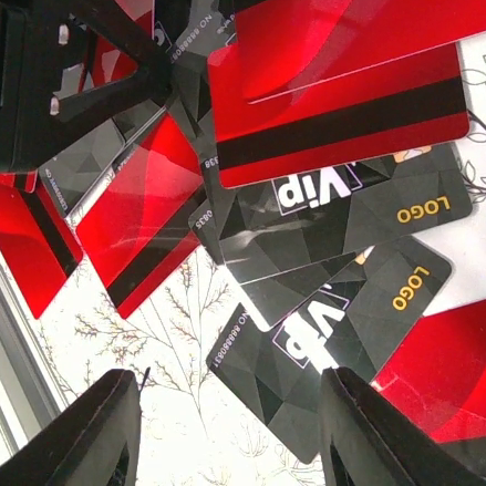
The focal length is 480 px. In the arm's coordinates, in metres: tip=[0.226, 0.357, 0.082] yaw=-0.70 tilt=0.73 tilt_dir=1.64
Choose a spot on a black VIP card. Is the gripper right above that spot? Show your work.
Black VIP card: at (345, 330)
Where the gripper would land: (354, 337)
Offset right in the picture: about -0.003 m
Offset up in the picture: about 0.002 m
Picture right, in the arm's axes = (cos(yaw), sin(yaw)) = (cos(-0.70), sin(-0.70)) = (0.765, -0.644)
Picture up, in the arm's axes = (-sin(yaw), cos(yaw)) = (0.644, 0.765)
Move = offset right * picture right + offset up * picture up = -0.003 * (0.765, -0.644) + 0.002 * (0.644, 0.765) = (-0.001, 0.003) m
New position = tip + move = (0.226, 0.357) + (-0.001, 0.003) = (0.225, 0.360) m
Distance to move = sqrt((-0.001)^2 + 0.003^2) = 0.003 m
Lined up (within 0.02 m)? 0.003 < 0.02, so yes
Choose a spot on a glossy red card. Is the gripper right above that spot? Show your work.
Glossy red card: at (339, 12)
Where the gripper would land: (354, 337)
Offset right in the picture: about -0.001 m
Offset up in the picture: about 0.108 m
Picture right, in the arm's axes = (cos(yaw), sin(yaw)) = (cos(-0.70), sin(-0.70)) = (0.765, -0.644)
Picture up, in the arm's axes = (-sin(yaw), cos(yaw)) = (0.644, 0.765)
Move = offset right * picture right + offset up * picture up = -0.001 * (0.765, -0.644) + 0.108 * (0.644, 0.765) = (0.069, 0.083) m
New position = tip + move = (0.226, 0.357) + (0.069, 0.083) = (0.295, 0.440) m
Distance to move = sqrt(0.069^2 + 0.083^2) = 0.108 m
Lined up (within 0.02 m)? 0.108 >= 0.02, so no
